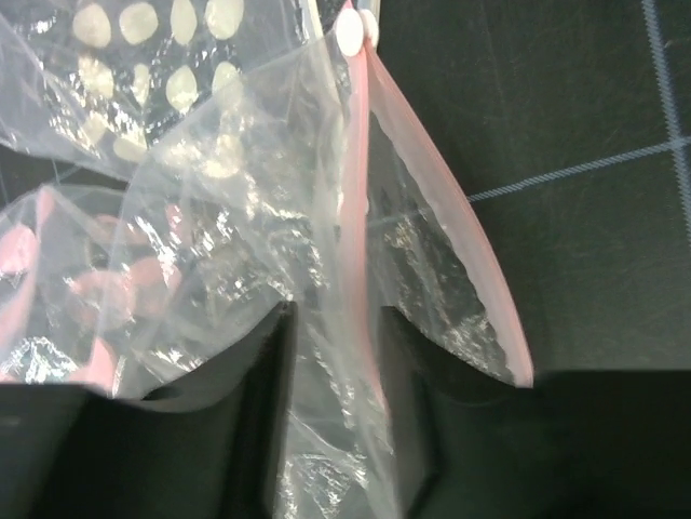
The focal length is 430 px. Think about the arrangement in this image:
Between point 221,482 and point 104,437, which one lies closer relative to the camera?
point 104,437

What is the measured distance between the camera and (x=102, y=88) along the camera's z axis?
0.310 metres

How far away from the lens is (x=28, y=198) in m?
0.397

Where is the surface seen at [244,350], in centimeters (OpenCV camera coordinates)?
(-2.4, 2.1, 10.1)

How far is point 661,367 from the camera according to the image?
0.549ft

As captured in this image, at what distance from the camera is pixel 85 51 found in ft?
1.022

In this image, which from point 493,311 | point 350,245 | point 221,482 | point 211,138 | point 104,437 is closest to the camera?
point 104,437

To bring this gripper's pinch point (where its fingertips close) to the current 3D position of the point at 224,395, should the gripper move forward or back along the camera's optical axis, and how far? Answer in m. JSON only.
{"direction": "back", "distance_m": 0.076}

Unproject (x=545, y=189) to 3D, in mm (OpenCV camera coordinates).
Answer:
(85, -31, 179)

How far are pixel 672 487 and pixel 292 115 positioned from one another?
9.14 inches

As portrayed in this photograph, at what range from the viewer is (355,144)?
0.695 feet

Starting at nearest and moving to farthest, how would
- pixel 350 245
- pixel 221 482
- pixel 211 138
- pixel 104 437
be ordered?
pixel 104 437, pixel 221 482, pixel 350 245, pixel 211 138

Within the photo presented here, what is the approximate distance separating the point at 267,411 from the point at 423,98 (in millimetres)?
161

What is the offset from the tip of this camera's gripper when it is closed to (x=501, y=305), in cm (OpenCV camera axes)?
(7.4, 0.2, 4.4)

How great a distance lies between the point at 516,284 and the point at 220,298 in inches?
6.93

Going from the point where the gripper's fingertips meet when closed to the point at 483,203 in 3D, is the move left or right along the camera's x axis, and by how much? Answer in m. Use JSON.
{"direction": "right", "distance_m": 0.066}

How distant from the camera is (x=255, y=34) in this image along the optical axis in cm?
23.9

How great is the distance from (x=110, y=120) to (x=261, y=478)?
31.1cm

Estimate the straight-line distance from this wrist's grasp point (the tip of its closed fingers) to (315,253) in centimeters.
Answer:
9.3

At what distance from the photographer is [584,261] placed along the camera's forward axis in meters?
0.176

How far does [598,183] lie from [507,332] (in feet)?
0.242

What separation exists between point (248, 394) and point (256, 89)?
20.9 cm

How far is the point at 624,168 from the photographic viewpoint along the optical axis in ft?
0.537

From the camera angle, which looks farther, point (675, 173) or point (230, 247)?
point (230, 247)

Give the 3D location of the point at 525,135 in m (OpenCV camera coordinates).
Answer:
(0.076, -0.054, 0.180)

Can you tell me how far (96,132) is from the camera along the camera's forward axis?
1.046 ft

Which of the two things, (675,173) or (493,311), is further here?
(493,311)
